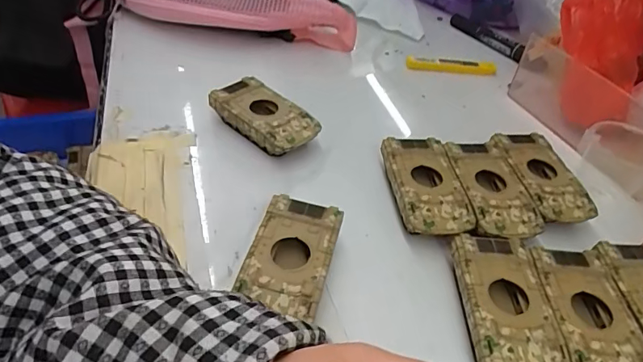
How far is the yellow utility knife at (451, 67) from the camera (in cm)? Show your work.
Opposite edges: (405, 63), (496, 69)
Real size across the line of sight ≈ 10.5 cm
Size in pixels = √((496 − 405)² + (69 − 63)²) = 91 px
Focal length ≈ 460 px
Depth = focal length × real size ÷ size in pixels = 460 × 10.5 ÷ 91 = 53.1 cm
